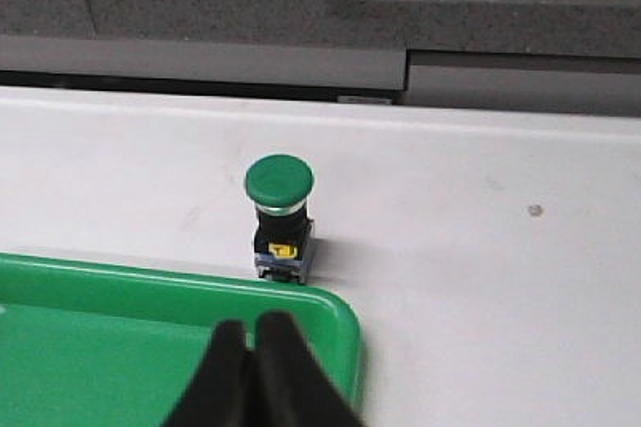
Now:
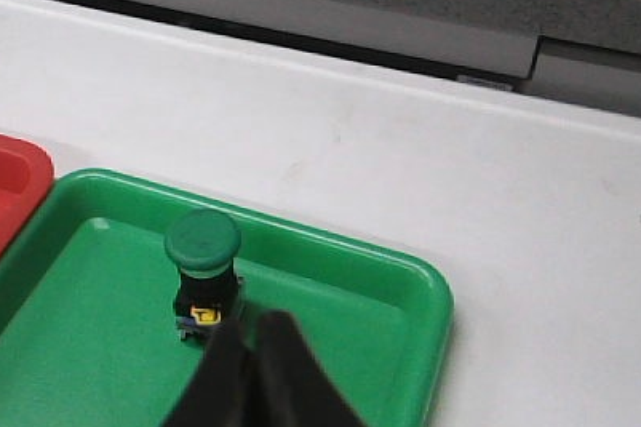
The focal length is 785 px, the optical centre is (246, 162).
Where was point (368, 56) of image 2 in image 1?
[248, 91]
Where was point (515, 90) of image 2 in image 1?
[395, 103]
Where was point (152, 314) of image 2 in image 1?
[60, 396]
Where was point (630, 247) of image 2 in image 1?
[522, 240]
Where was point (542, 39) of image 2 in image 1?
[409, 51]
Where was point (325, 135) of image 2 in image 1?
[216, 177]
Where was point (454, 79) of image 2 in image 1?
[335, 100]
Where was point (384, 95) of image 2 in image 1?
[269, 127]
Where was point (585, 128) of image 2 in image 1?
[465, 130]
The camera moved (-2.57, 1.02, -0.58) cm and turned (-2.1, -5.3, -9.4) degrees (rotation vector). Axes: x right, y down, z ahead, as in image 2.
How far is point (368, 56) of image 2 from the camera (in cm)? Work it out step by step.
Same point in image 1: (248, 91)
Lens distortion: small
With the camera's turn undone = (248, 91) rotated by (2.1, 5.3, 9.4) degrees = (335, 69)
Parallax in x = 335 - 368 = -33 px
Pixels from centre = 335 - 246 = 89 px
Depth = (focal length * move right - pixels from centre * move ahead) / parallax = (785 * (-2.57) - 89 * (-0.58)) / (-33) = (-2017.45 - (-51.62)) / (-33) = -1965.83 / (-33) = 59.6 cm
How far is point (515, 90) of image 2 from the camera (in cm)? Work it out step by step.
Same point in image 1: (395, 103)
Lens distortion: small
With the camera's turn undone = (395, 103) rotated by (2.1, 5.3, 9.4) degrees = (482, 104)
Parallax in x = 482 - 515 = -33 px
Pixels from centre = 482 - 246 = 236 px
Depth = (focal length * move right - pixels from centre * move ahead) / parallax = (785 * (-2.57) - 236 * (-0.58)) / (-33) = (-2017.45 - (-136.88)) / (-33) = -1880.57 / (-33) = 57.0 cm
